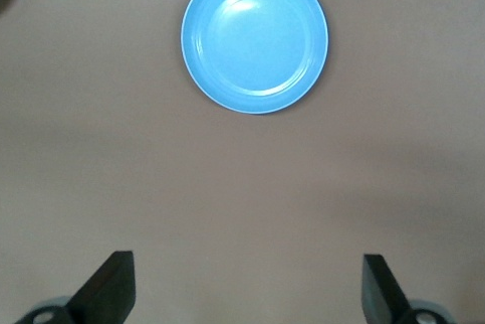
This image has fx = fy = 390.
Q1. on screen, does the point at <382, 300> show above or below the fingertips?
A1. The point at <382, 300> appears below the fingertips in the photo.

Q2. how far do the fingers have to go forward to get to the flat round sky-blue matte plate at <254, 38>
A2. 393 mm from the fingertips.

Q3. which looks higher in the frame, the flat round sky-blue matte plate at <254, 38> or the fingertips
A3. In the frame, the flat round sky-blue matte plate at <254, 38> appears higher than the fingertips.

